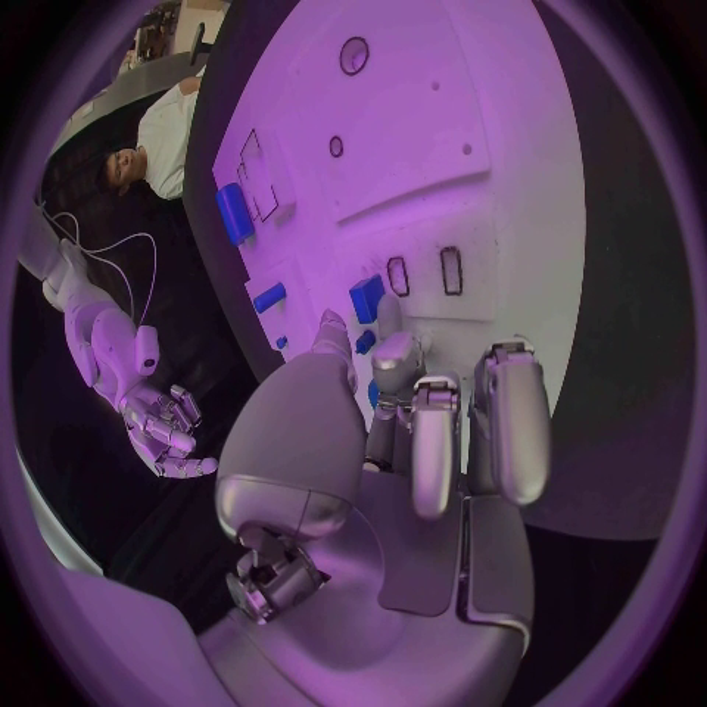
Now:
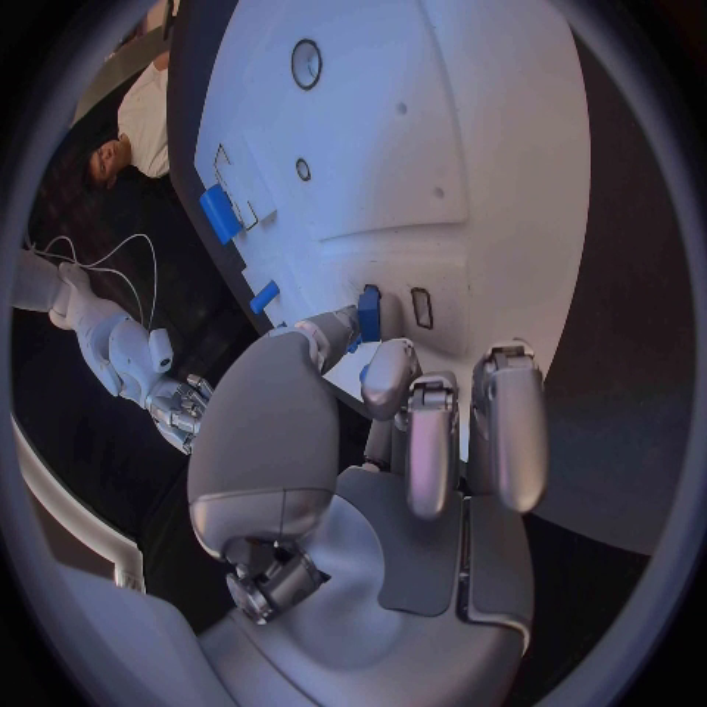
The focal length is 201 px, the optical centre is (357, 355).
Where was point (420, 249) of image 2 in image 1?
[448, 209]
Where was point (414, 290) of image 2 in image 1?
[444, 251]
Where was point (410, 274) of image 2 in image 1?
[440, 233]
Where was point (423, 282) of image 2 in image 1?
[453, 238]
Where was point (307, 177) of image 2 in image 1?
[339, 153]
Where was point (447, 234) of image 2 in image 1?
[473, 192]
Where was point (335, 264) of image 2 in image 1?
[356, 243]
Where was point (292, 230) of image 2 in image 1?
[310, 220]
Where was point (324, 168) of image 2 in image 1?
[359, 141]
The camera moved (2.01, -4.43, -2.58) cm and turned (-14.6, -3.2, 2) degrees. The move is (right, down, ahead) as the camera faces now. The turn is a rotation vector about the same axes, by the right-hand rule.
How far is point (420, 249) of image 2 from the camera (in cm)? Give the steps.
Same point in image 1: (448, 209)
Lens distortion: too large to triangulate
Estimated depth ≈ 9.8 cm
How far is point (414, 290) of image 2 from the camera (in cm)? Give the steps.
Same point in image 1: (444, 251)
Lens distortion: too large to triangulate
Estimated depth ≈ 11.1 cm
